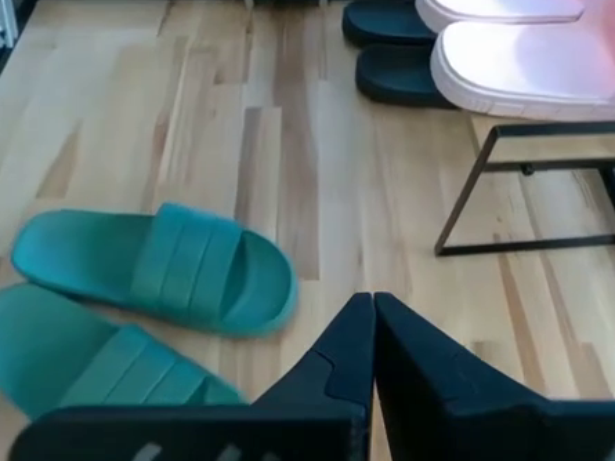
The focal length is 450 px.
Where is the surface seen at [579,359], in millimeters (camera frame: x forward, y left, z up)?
(382, -243, -115)

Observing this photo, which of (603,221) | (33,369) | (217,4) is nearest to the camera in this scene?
(33,369)

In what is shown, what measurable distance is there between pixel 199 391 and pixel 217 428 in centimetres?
34.0

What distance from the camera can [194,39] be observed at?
617mm

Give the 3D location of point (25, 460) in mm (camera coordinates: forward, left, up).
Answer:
(37, 23, -19)

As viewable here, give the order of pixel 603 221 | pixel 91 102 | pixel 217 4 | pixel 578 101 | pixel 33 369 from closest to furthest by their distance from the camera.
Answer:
pixel 578 101 < pixel 33 369 < pixel 603 221 < pixel 91 102 < pixel 217 4

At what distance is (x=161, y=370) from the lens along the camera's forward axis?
342 mm

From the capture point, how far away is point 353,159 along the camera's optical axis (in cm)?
50.4

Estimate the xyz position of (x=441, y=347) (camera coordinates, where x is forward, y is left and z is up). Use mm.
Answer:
(74, -23, -20)

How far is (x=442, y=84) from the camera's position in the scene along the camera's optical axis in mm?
329

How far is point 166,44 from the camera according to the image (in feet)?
2.011

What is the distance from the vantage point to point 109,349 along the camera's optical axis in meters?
0.339

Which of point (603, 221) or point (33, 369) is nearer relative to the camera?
point (33, 369)

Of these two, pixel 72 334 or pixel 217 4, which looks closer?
pixel 72 334

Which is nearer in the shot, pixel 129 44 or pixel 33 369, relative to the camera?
pixel 33 369

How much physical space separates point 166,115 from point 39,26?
26.3 cm

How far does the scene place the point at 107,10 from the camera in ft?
2.146

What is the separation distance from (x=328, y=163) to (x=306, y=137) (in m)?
0.046

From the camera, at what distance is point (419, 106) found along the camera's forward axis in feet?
1.769

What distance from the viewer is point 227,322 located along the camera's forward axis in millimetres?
387

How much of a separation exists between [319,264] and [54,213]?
254 mm

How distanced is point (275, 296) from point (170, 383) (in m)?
0.110

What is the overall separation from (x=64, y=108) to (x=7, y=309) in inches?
10.76
